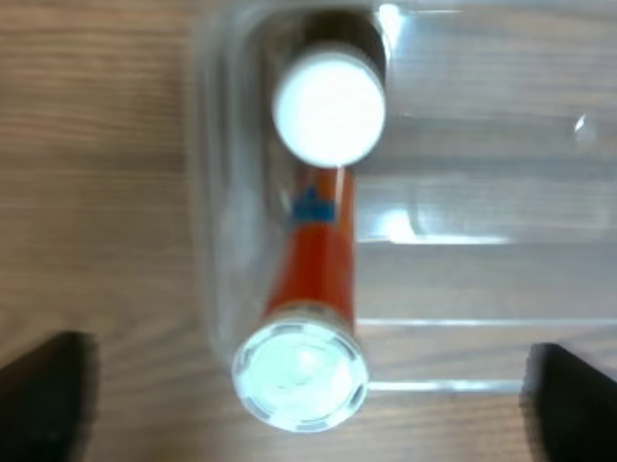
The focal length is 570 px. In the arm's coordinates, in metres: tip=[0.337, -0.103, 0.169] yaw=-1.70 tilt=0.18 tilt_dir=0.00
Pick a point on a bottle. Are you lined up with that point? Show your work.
Bottle: pixel (303, 362)
Where the gripper would land: (315, 130)
Error right in the picture: about -0.001 m
Error up in the picture: about -0.029 m
Picture right, in the arm's axes = (cos(yaw), sin(yaw)) = (cos(-1.70), sin(-1.70)) = (-0.129, -0.992)
Picture up, in the arm's axes = (-sin(yaw), cos(yaw)) = (0.992, -0.129)
Move = error right * picture right + error up * picture up = -0.001 * (-0.129, -0.992) + (-0.029) * (0.992, -0.129) = (-0.029, 0.005) m
Goal = tip + move = (0.337, -0.103) + (-0.029, 0.005) = (0.308, -0.098) m
Distance to move = sqrt((-0.029)^2 + 0.005^2) = 0.029 m
Lined up (within 0.02 m)? 0.029 >= 0.02, so no
